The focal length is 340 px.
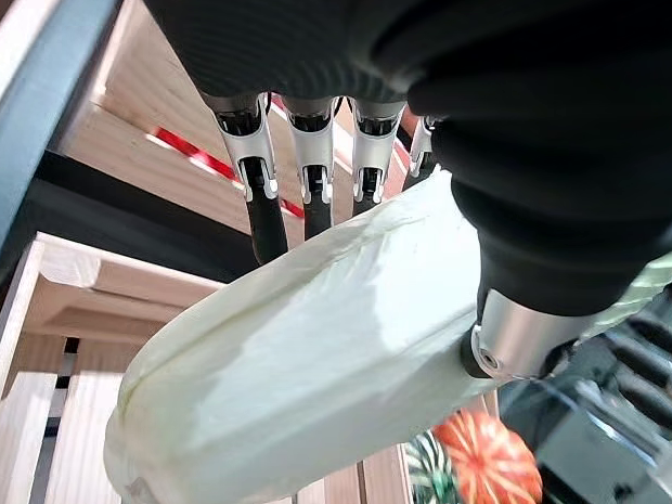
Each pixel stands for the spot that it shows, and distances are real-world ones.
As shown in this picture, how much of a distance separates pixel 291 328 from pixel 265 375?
1.7 centimetres

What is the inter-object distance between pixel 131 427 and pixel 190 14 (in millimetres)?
115

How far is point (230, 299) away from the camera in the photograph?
0.12 m

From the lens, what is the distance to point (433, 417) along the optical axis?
0.11 meters

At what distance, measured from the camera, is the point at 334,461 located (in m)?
0.11

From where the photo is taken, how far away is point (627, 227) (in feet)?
0.18

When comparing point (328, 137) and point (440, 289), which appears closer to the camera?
point (440, 289)

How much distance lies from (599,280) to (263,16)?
80 millimetres

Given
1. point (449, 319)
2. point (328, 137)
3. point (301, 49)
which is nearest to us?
point (301, 49)

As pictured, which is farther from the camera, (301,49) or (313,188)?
(313,188)

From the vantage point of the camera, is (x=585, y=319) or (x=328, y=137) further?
(x=328, y=137)

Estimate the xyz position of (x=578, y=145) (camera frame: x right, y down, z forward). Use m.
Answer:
(0.037, -0.016, 0.051)

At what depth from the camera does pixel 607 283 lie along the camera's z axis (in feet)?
0.21

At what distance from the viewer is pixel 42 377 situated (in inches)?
13.07

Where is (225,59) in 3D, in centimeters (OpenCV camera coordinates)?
(-2.4, -4.1, 7.7)

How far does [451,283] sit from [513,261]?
40mm

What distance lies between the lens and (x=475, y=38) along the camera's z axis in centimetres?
5.1

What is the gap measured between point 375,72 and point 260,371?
0.09 metres

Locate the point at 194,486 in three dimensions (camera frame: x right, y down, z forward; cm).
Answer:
(-3.8, 6.4, 9.0)

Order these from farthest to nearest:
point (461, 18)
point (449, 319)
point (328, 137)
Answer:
point (328, 137) > point (449, 319) > point (461, 18)

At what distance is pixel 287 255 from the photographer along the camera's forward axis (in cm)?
12.8

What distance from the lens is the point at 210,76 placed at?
0.08 m

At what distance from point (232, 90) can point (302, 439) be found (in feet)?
0.32
